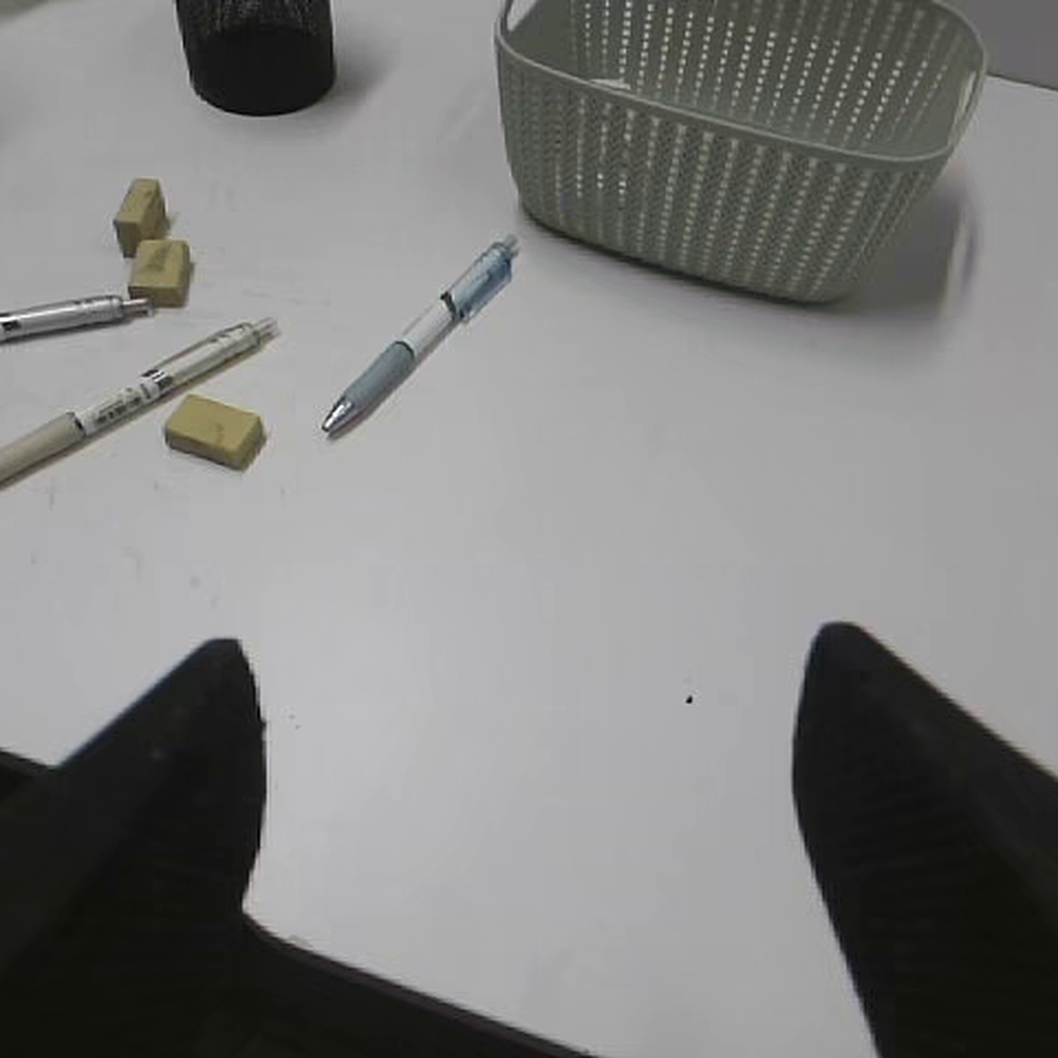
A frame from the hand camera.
Tip to tip, the eraser at 217,430 measures about four centimetres.
In camera coordinates, the basket at 746,144 has a depth of forty-four centimetres.
The breadth of the eraser at 217,430 is about two centimetres.
